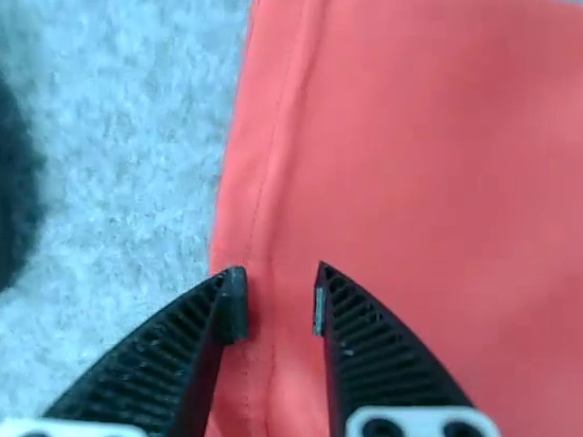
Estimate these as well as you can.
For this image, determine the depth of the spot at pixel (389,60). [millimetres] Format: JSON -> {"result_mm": 135}
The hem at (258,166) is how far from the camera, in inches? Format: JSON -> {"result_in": 5.2}
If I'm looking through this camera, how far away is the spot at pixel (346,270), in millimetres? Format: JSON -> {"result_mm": 138}
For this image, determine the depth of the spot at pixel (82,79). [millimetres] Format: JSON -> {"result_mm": 129}
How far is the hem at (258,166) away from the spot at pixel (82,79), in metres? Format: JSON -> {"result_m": 0.054}
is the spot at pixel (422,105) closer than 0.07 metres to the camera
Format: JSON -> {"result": false}
